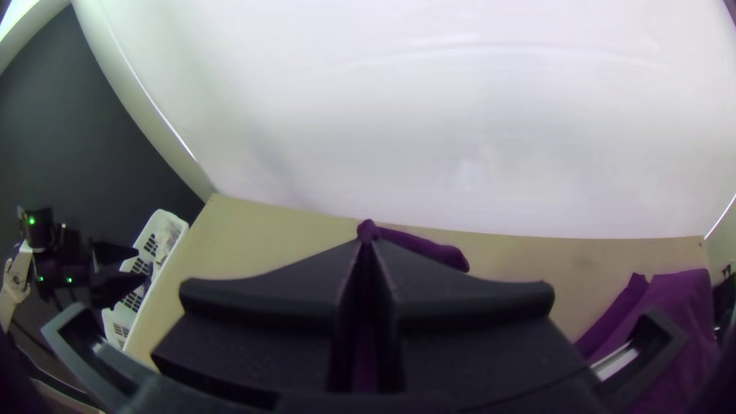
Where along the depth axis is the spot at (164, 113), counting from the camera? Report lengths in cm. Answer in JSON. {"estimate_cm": 77.2}
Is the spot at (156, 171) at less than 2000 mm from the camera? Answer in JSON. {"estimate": true}
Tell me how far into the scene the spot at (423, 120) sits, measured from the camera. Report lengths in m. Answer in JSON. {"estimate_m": 0.408}
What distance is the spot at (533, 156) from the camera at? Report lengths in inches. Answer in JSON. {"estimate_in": 14.3}
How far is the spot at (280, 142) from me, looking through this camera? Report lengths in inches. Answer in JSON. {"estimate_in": 23.5}
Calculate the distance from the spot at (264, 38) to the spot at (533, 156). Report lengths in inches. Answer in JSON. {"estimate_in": 19.5}
